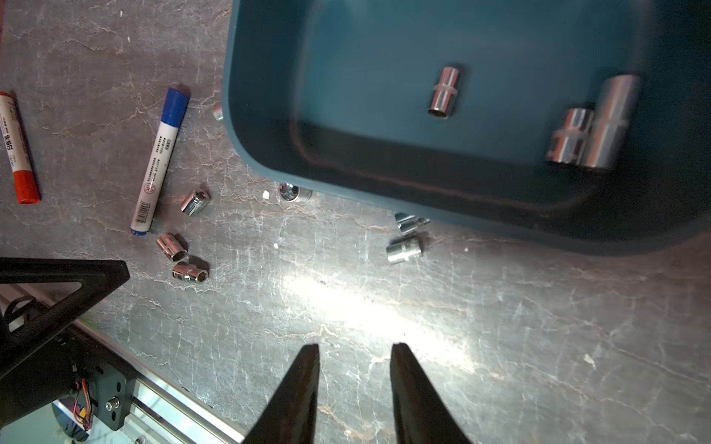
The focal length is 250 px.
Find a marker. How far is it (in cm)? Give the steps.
Location: (176, 99)
Edge pixels: (137, 235), (179, 91)
Apparent size = sqrt((179 - 137)^2 + (235 - 91)^2) = 150 px
Actual size: about 14.3 cm
Distance = focal length * actual size / apparent size = 250 * 14.3 / 150 = 23.8 cm
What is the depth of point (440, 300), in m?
0.185
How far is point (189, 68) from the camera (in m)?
0.246
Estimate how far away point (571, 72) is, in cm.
15.3
